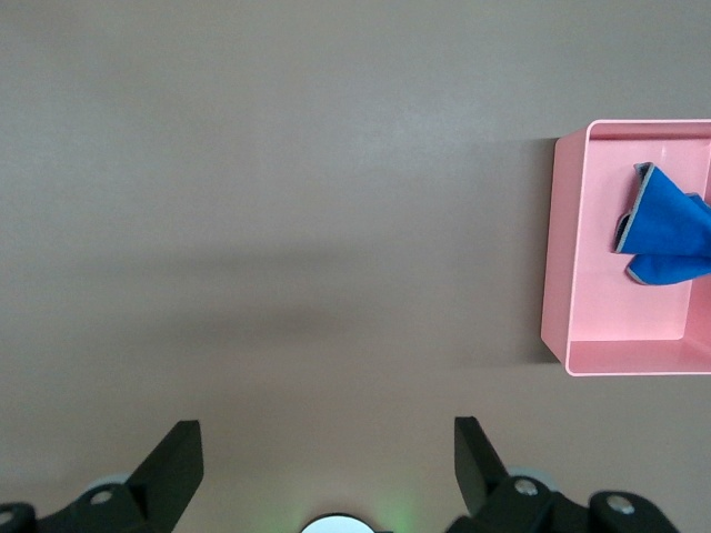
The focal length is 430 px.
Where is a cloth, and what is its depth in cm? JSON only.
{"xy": [672, 228], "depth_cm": 56.2}
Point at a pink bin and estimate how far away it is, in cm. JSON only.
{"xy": [561, 255], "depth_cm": 57.1}
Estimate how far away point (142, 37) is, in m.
0.57
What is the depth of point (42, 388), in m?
0.67
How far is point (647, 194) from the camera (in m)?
0.57
